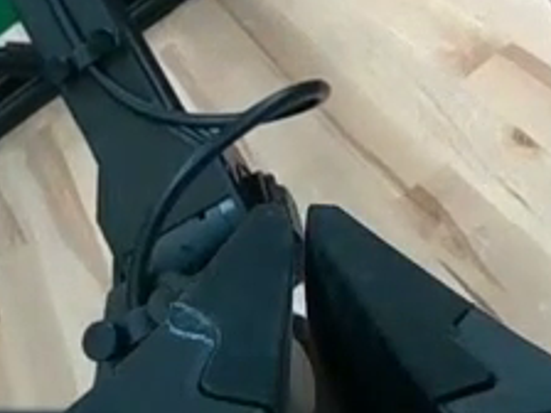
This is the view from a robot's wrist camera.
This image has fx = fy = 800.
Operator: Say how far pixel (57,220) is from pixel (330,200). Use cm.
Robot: 23.4 cm.
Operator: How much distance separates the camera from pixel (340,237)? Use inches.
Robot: 3.7 in.
